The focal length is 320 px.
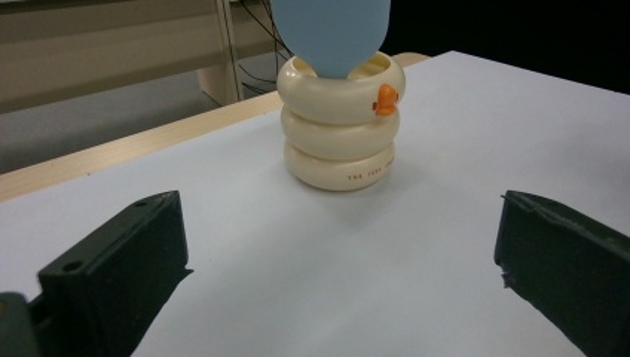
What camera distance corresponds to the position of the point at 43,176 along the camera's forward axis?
34.7 centimetres

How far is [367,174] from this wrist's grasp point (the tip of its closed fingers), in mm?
162

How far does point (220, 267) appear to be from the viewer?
0.225 metres

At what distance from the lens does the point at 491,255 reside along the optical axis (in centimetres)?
22.9

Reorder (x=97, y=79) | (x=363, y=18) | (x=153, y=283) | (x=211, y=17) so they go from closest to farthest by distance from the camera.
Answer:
1. (x=153, y=283)
2. (x=363, y=18)
3. (x=97, y=79)
4. (x=211, y=17)

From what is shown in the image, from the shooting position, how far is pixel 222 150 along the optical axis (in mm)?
347

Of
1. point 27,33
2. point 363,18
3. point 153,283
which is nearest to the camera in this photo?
point 153,283

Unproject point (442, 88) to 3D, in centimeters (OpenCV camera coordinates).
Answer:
(18.6, -13.2, 47.1)

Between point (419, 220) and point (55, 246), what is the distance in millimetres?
280

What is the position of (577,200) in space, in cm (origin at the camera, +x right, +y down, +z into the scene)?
(22.5, 1.8, 27.4)

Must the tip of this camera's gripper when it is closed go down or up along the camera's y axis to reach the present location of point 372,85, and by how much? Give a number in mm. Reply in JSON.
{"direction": "up", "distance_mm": 74}

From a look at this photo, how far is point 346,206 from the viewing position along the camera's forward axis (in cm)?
27.3

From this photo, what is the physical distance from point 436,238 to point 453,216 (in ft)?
0.105

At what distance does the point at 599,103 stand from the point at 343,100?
1.354 ft

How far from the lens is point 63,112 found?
203.3 centimetres

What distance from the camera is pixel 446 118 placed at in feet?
1.304

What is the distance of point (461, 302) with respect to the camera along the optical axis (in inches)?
7.89

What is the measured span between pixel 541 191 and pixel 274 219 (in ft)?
0.776

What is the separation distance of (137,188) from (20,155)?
6.212 feet

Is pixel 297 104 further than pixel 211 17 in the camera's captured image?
No

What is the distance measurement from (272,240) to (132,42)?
150.9 cm

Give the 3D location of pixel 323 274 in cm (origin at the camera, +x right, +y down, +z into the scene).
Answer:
(0.6, 6.5, 21.9)

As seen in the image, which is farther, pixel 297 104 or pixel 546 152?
pixel 546 152

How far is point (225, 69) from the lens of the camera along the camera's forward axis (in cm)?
172.8

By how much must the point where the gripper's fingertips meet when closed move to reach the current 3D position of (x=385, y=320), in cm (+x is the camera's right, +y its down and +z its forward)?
(3.3, 7.7, 7.9)

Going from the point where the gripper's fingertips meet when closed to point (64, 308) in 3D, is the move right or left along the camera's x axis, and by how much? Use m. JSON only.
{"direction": "left", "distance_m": 0.053}

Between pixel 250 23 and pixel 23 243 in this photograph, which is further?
pixel 250 23
